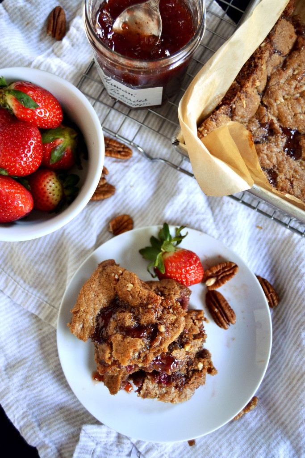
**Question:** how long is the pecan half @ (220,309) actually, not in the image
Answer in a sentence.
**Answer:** The estimate for the length of the pecan half @ (220,309) is 35 millimeters.

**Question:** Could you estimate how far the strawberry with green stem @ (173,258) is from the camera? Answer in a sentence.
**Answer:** From the lens, the strawberry with green stem @ (173,258) is about 415 millimeters away.

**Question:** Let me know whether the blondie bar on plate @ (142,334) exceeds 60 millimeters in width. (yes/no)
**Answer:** yes

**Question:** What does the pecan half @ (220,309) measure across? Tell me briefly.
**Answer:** The width of the pecan half @ (220,309) is 18 millimeters.

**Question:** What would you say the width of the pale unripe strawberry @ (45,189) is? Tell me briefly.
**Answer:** In reality, the pale unripe strawberry @ (45,189) is 33 millimeters wide.

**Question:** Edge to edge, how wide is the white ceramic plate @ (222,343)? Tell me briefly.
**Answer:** Measured across, the white ceramic plate @ (222,343) comes to 185 millimeters.

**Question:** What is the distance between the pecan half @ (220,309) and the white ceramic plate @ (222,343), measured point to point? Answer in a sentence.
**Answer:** The 3D distance between the pecan half @ (220,309) and the white ceramic plate @ (222,343) comes to 32 millimeters.

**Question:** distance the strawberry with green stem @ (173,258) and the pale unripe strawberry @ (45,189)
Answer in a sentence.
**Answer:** The distance separating the strawberry with green stem @ (173,258) and the pale unripe strawberry @ (45,189) is roughly 122 millimeters.

